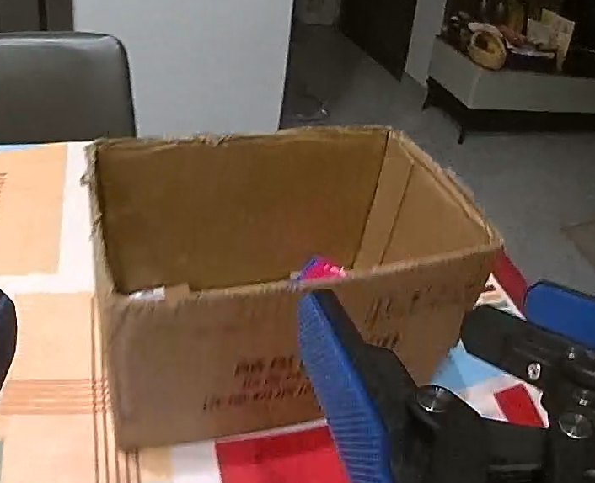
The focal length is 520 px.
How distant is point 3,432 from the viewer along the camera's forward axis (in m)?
0.296

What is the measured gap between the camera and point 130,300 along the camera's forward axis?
0.218 m

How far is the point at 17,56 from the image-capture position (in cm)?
57.1

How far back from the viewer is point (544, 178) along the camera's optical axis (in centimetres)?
226.5

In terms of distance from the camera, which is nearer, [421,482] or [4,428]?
[421,482]

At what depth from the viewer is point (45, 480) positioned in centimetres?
28.1

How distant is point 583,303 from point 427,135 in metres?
2.306

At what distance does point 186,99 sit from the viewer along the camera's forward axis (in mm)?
1408

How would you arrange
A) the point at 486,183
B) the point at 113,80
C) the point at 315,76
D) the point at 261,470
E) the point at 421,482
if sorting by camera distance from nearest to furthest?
the point at 421,482, the point at 261,470, the point at 113,80, the point at 486,183, the point at 315,76

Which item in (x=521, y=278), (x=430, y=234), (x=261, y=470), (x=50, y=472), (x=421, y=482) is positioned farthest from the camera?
(x=521, y=278)

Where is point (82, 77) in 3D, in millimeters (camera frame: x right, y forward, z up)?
(-274, 604, 211)

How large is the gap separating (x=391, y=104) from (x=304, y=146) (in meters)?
2.346

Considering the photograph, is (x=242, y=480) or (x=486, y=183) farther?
(x=486, y=183)

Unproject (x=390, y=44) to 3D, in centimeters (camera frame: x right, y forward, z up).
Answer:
(59.1, 287.1, 112.0)

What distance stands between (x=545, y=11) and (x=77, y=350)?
270.1cm

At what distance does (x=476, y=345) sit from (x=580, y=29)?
3042 millimetres

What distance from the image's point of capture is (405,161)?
0.388 meters

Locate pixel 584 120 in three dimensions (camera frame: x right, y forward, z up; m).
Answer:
(1.782, 2.740, 0.624)

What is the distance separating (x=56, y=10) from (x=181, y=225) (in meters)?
1.062

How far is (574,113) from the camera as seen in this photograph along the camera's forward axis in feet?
8.571

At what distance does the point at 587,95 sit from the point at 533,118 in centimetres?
36.5

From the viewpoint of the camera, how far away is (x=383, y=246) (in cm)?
43.3

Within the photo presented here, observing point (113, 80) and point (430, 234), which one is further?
point (113, 80)
